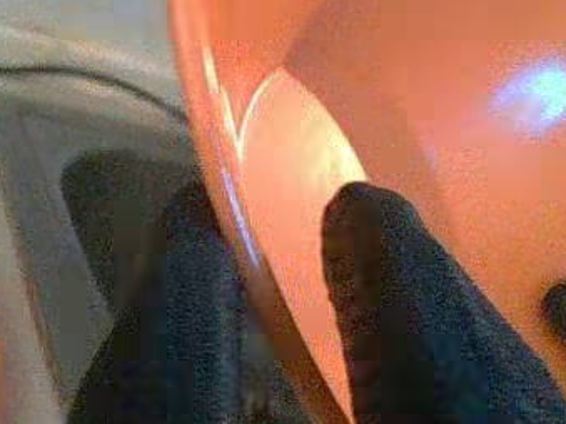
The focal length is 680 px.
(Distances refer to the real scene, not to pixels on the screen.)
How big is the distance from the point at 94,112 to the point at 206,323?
46.4 cm

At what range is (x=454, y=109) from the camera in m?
0.224

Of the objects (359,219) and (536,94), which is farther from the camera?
(536,94)

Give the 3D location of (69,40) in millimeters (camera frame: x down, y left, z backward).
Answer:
(-137, 173, -527)

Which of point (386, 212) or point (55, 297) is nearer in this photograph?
point (386, 212)

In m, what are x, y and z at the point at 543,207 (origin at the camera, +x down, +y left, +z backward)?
(-0.001, -0.084, -0.228)

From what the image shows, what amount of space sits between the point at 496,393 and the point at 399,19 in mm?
164

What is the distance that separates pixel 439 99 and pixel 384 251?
151mm

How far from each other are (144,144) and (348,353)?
0.440m

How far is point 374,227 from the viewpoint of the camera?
8.7cm

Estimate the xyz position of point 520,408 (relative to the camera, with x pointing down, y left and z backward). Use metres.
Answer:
(0.018, -0.021, -0.064)

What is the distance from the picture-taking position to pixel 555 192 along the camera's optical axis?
22.9 cm

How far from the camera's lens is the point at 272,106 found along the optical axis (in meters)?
0.181

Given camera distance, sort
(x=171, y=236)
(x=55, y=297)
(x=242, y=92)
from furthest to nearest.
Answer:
(x=55, y=297), (x=242, y=92), (x=171, y=236)

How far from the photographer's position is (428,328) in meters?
0.070

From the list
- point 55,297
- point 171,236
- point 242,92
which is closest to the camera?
point 171,236

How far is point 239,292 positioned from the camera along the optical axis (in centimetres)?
8.1

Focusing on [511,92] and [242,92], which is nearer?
[242,92]

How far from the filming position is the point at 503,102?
8.94 inches

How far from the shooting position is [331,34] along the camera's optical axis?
196 mm

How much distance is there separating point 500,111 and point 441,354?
0.176m

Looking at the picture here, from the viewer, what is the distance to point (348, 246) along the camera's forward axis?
0.088 m

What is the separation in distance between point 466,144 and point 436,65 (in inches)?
1.09
